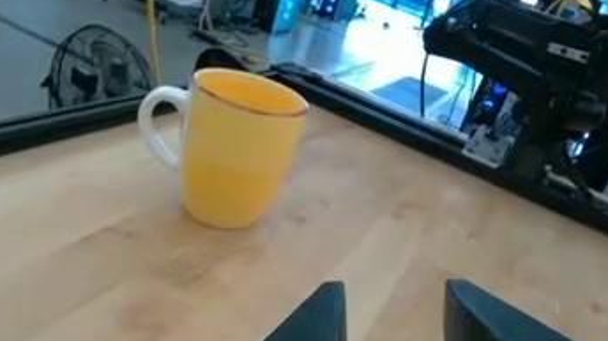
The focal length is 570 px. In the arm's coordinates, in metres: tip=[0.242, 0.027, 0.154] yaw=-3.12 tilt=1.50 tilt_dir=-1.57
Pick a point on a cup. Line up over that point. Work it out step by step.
Cup: pixel (241, 112)
Spot straight below the gripper: below the image
Offset right in the image ~ -0.060 m
Offset up in the image ~ 0.281 m
Image right, in the arm's axes = (cos(yaw), sin(yaw)) = (cos(-3.12), sin(-3.12)) = (-1.000, -0.022)
Image up, in the arm's axes = (-sin(yaw), cos(yaw)) = (0.022, -1.000)
Move = offset right * image right + offset up * image up = -0.060 * (-1.000, -0.022) + 0.281 * (0.022, -1.000) = (0.066, -0.280) m
New position = tip + move = (0.242, 0.027) + (0.066, -0.280) = (0.308, -0.253) m
Length of the move = sqrt(0.066**2 + (-0.280)**2) = 0.288 m
Lined up before the move (within 0.02 m)? 0.288 >= 0.02, so no
